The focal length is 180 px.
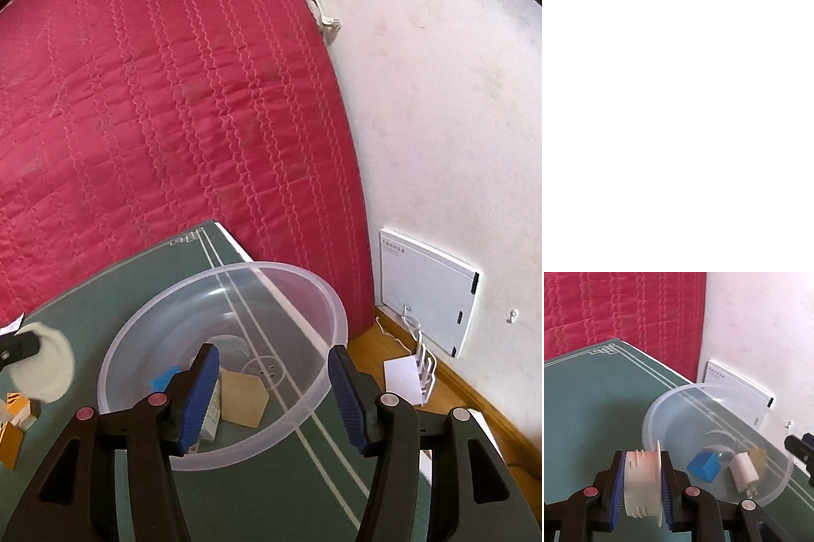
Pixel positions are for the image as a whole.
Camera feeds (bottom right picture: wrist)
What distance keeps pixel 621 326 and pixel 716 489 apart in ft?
1.894

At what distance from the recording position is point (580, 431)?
25.2 centimetres

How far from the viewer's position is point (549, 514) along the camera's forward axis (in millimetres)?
54

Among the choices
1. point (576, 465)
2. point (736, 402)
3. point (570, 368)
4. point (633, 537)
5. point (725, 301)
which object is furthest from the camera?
point (725, 301)

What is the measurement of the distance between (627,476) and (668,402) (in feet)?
0.639

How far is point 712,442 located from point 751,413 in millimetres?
104

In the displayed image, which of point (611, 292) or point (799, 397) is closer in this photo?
point (611, 292)

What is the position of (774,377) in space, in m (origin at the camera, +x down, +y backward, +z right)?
(-0.129, -0.745, 0.436)

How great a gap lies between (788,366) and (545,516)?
843 millimetres

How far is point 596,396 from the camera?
1.052 feet

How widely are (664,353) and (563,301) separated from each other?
47.1 centimetres

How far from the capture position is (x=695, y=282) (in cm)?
69.0

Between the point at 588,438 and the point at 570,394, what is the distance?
124 millimetres

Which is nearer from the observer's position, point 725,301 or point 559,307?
point 559,307

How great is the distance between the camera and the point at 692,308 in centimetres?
76.5

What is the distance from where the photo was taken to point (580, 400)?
306 millimetres

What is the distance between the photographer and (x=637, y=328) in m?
0.621

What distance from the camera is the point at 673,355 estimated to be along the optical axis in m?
0.826

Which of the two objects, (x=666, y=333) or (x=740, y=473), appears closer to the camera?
(x=740, y=473)

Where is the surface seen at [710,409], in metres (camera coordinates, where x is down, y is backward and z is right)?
(0.005, -0.330, 0.056)

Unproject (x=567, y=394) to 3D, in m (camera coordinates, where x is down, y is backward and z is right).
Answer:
(-0.024, -0.312, -0.214)

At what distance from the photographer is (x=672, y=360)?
0.840 m

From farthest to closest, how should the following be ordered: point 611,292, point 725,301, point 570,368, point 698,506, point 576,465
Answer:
1. point 725,301
2. point 611,292
3. point 570,368
4. point 576,465
5. point 698,506
